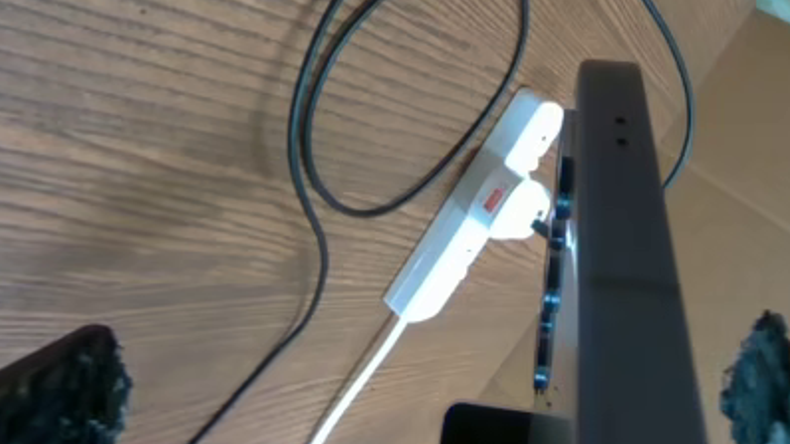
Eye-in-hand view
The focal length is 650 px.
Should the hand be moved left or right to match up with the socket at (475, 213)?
right

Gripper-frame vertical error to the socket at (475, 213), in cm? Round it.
down by 19

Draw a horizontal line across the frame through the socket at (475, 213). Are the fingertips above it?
no

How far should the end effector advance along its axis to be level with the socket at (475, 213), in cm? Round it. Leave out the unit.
33

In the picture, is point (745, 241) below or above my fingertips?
above

